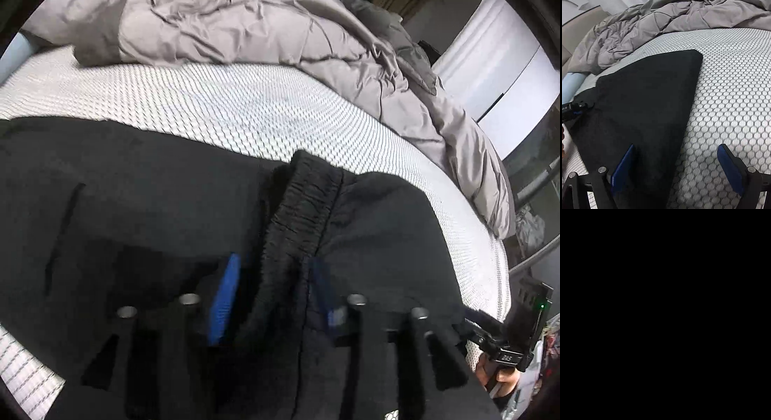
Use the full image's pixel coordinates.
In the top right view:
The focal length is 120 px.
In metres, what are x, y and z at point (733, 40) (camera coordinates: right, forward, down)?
(0.166, 0.240, -0.171)

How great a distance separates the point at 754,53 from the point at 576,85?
98.7cm

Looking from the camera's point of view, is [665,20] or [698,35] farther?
[665,20]

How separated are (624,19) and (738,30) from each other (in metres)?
0.674

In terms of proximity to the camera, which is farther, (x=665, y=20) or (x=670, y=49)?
(x=665, y=20)

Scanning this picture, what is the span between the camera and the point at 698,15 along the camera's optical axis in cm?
33.7

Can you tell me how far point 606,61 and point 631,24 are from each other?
0.283m

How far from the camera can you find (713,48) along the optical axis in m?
0.243

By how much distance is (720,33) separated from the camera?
29.0 centimetres

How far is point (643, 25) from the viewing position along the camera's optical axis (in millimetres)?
457

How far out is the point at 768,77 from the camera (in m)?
0.130

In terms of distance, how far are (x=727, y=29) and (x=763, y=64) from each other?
0.225 m

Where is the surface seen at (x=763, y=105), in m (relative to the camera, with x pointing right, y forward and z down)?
(0.120, 0.113, -0.001)

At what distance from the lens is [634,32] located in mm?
480

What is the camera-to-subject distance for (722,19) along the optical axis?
0.957 feet

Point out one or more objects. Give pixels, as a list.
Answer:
- pants (642, 107)
- light blue pillow (569, 86)

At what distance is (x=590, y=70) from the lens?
2.208 ft
